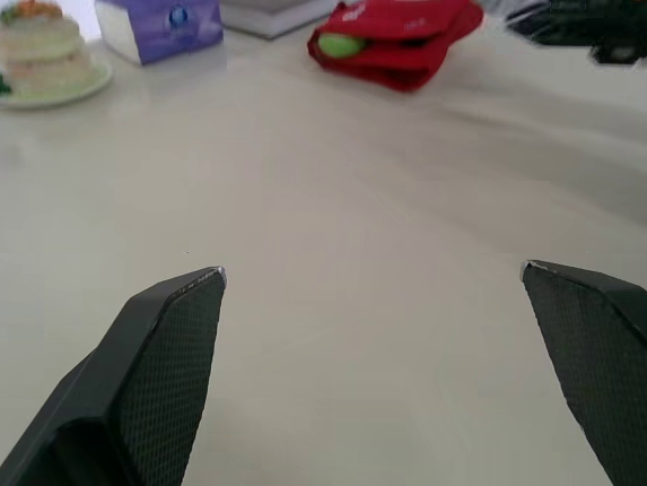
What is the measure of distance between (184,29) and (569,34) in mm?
416

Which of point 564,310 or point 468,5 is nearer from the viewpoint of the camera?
point 564,310

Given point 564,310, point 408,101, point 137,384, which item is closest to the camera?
point 137,384

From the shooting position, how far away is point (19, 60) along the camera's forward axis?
419mm

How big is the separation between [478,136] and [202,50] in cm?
34.9

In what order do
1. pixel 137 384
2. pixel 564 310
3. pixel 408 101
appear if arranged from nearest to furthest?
pixel 137 384
pixel 564 310
pixel 408 101

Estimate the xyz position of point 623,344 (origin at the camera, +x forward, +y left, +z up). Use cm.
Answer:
(6.6, -4.6, -1.6)

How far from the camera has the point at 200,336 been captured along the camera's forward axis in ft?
0.287

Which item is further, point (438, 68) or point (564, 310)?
point (438, 68)

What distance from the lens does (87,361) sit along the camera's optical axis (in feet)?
0.207

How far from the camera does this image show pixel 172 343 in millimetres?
73

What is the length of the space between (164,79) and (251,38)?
156 millimetres

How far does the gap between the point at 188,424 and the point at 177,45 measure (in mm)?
542

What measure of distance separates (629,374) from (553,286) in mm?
26

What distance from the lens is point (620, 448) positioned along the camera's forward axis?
68mm

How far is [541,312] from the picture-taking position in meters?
0.095

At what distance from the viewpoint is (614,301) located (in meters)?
0.069

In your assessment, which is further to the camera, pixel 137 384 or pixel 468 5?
pixel 468 5

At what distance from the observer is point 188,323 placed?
0.263ft

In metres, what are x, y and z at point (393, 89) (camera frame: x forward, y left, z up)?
(0.447, -0.071, 0.156)

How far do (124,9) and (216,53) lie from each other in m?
0.105

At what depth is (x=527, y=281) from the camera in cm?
10.2

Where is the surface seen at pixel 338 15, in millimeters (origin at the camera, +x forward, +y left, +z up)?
(502, -17, 261)
